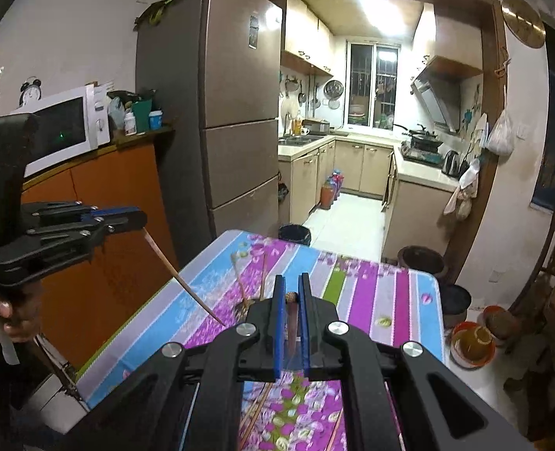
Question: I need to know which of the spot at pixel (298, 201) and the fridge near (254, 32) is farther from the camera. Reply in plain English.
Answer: Of the spot at pixel (298, 201) and the fridge near (254, 32), the one farther from the camera is the spot at pixel (298, 201).

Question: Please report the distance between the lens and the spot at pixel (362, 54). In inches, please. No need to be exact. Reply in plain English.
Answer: The spot at pixel (362, 54) is at a depth of 105 inches.

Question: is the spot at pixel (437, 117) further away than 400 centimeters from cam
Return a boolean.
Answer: false

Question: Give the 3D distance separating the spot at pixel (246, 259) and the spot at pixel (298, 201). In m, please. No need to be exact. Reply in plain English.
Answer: The real-world distance between the spot at pixel (246, 259) and the spot at pixel (298, 201) is approximately 1.45 meters.

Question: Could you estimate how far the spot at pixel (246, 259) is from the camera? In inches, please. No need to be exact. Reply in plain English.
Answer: From the lens, the spot at pixel (246, 259) is about 30 inches away.

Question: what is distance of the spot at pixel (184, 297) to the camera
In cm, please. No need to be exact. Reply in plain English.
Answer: Relative to the camera, the spot at pixel (184, 297) sits at a depth of 61 centimeters.

